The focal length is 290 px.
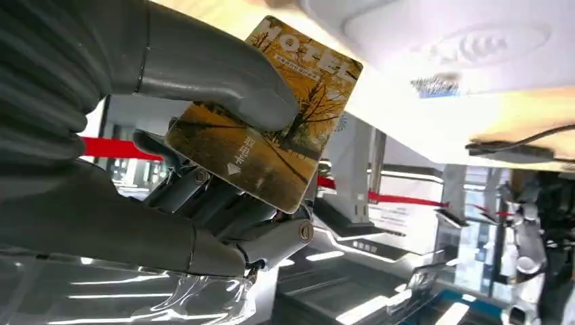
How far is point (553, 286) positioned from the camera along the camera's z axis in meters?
1.54

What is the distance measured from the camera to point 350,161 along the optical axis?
142.7 cm

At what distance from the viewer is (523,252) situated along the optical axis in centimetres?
151.2

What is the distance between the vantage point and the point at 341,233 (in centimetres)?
125.6
